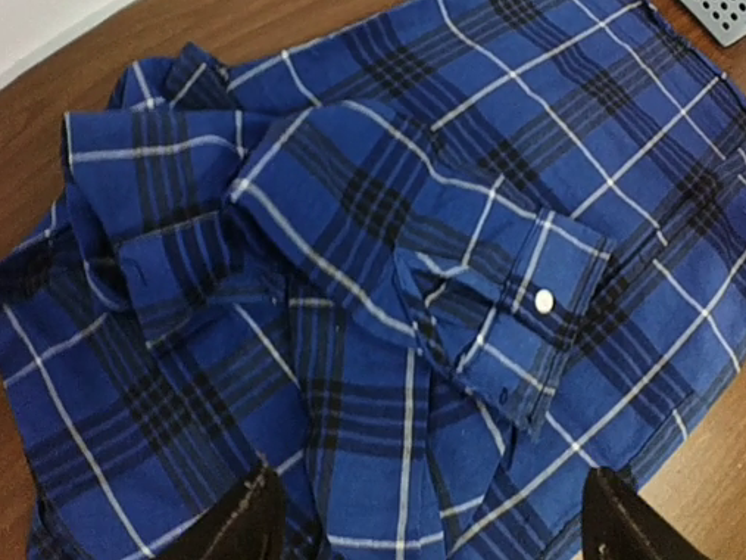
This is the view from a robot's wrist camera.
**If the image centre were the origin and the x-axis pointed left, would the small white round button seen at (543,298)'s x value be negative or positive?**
negative

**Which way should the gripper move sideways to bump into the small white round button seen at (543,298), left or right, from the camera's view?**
right

